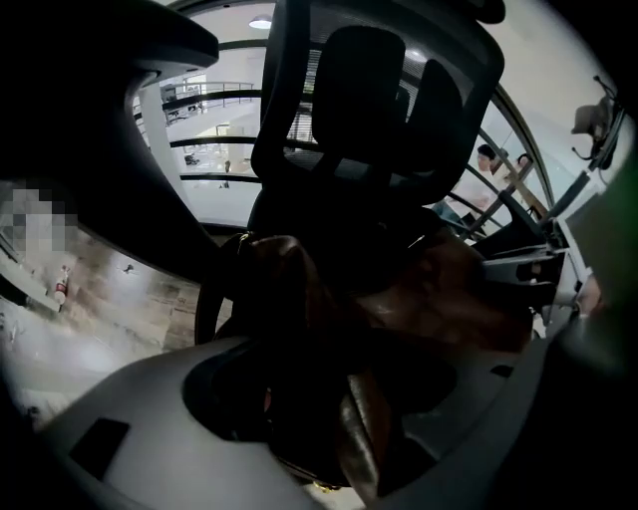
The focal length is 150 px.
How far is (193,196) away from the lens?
0.569 m

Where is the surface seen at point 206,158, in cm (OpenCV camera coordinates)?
(-49.6, -42.2, 50.1)

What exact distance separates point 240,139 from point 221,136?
0.274 feet

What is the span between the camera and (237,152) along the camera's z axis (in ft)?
1.678

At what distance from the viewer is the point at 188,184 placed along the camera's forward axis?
552mm

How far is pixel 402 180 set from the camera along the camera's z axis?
0.304m

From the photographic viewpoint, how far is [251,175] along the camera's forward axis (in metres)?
0.586

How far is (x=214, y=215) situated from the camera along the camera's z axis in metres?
0.635

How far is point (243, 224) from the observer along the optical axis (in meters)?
0.667

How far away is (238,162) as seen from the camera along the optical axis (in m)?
0.549

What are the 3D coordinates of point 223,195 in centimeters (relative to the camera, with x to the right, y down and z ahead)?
(-45.2, -27.8, 61.0)
